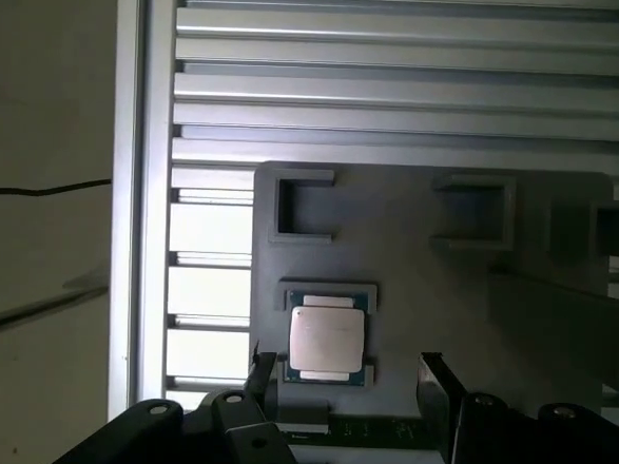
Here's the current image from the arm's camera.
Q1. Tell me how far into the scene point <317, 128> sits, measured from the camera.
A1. It's about 25.8 cm away.

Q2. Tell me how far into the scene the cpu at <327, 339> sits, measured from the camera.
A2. It's about 23.8 cm away.

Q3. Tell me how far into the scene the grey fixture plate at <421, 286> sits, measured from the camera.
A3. It's about 25.1 cm away.

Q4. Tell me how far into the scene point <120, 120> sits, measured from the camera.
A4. It's about 26.0 cm away.

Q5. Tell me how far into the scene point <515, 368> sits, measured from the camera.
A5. It's about 25.1 cm away.

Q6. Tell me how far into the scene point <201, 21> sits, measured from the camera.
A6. It's about 25.9 cm away.

